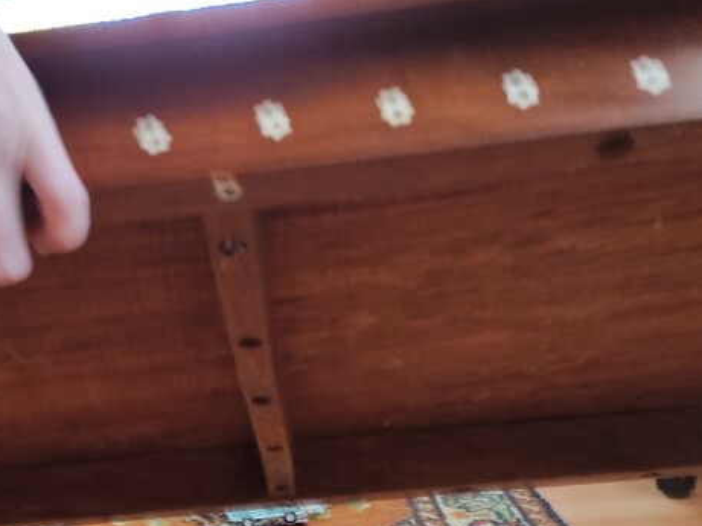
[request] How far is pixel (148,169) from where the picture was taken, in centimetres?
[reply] 105.1
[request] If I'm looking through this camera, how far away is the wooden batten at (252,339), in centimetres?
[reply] 129.8
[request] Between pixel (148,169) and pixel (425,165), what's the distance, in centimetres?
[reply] 27.8
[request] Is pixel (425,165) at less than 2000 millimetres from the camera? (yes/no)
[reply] Yes
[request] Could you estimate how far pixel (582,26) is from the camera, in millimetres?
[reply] 1037
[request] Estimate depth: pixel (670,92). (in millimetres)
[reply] 1023
